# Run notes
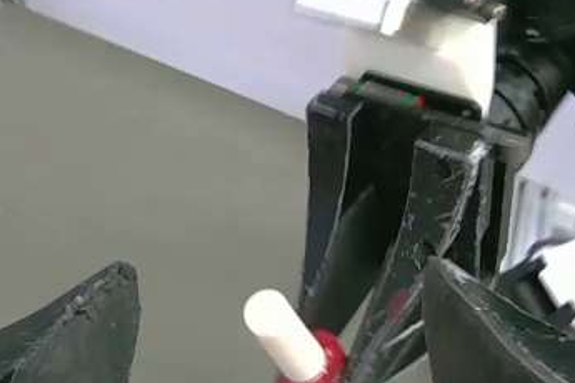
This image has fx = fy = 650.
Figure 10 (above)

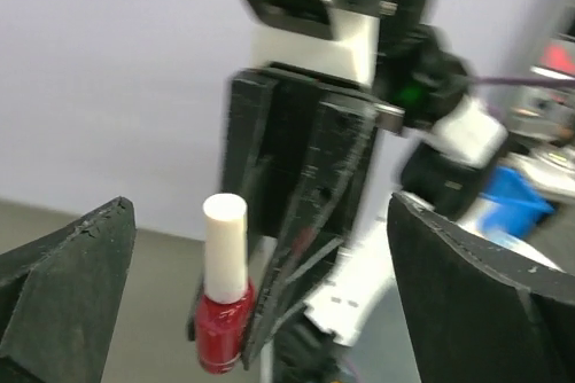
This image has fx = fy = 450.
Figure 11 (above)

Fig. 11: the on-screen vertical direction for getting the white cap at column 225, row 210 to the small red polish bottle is down
